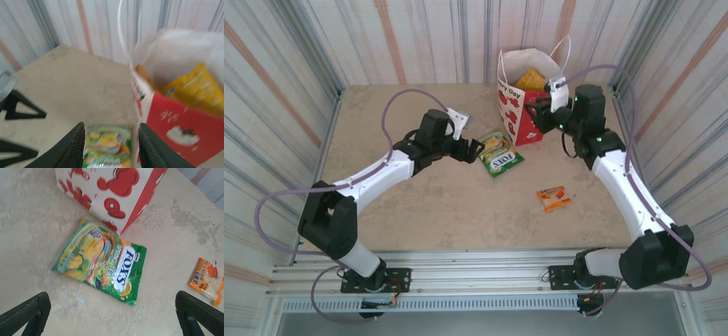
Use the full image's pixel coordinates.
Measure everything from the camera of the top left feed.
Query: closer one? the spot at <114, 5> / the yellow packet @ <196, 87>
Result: yellow packet @ <196, 87>
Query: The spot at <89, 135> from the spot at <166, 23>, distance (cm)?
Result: 40.2
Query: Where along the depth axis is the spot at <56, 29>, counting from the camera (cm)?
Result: 77.8
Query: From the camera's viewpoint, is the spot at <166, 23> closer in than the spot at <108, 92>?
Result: Yes.
